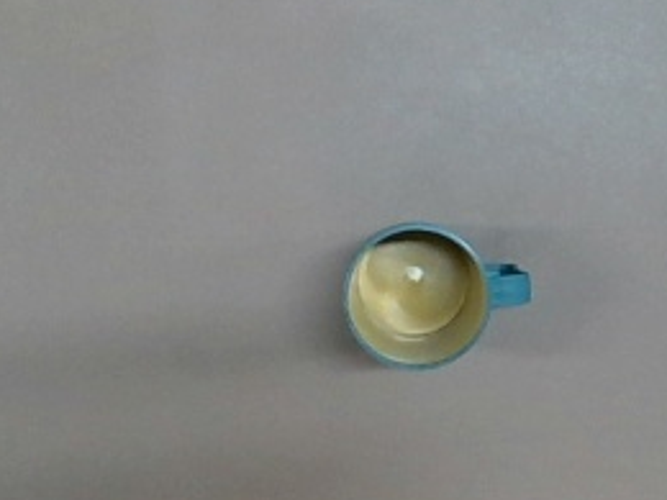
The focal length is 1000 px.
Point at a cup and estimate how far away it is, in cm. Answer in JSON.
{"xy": [424, 293], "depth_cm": 64.4}
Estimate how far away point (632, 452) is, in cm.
66.4
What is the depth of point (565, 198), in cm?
63.7
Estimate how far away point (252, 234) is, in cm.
64.3
